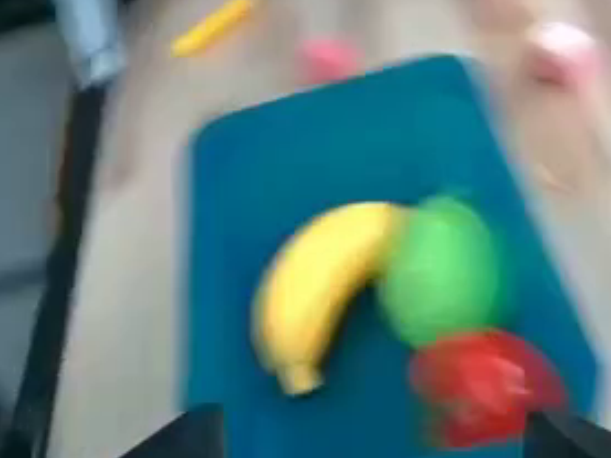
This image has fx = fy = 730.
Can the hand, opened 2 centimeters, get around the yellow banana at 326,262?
no

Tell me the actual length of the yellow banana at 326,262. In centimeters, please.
7.7 centimeters

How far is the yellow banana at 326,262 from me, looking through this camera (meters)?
0.295 meters

